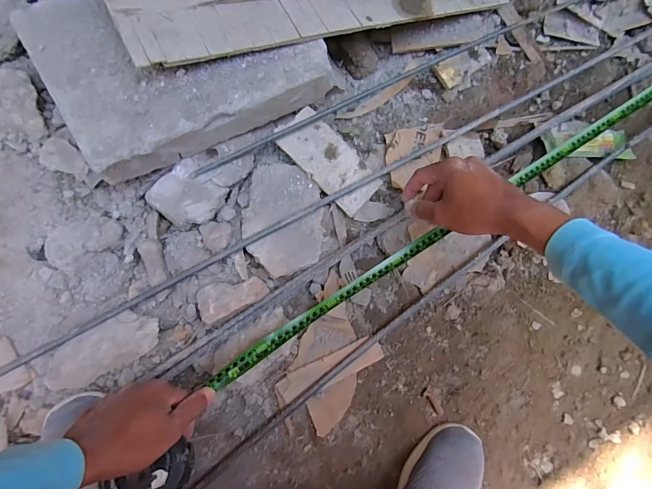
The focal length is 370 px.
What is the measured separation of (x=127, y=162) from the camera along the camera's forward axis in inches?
16.66

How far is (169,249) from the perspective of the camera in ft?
1.661

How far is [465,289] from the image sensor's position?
1.815 ft

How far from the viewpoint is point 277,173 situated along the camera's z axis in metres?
0.527

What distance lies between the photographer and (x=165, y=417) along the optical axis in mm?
361

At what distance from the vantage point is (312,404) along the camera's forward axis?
20.27 inches

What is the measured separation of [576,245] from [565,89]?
47.4cm

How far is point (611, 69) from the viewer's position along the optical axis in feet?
2.080

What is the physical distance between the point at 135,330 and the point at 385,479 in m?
0.387

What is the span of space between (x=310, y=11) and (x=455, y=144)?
28.6 centimetres

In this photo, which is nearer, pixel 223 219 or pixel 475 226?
pixel 475 226

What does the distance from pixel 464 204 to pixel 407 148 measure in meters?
0.220

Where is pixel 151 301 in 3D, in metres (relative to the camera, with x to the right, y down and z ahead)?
(-0.233, 0.076, 0.501)

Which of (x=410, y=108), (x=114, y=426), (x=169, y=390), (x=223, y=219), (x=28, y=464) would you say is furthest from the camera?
(x=410, y=108)

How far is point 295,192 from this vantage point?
527 mm

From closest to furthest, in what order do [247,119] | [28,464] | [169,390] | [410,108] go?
[28,464]
[169,390]
[247,119]
[410,108]

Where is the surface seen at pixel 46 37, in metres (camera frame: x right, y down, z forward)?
(-0.304, -0.225, 0.408)

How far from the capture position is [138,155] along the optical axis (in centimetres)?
42.1

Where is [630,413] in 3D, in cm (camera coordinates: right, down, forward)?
(46.8, 26.0, 56.4)

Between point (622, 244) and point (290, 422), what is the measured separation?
17.07 inches

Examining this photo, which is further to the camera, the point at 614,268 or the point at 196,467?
the point at 196,467

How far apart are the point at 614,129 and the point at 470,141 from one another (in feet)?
0.874

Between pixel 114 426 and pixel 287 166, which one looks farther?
pixel 287 166
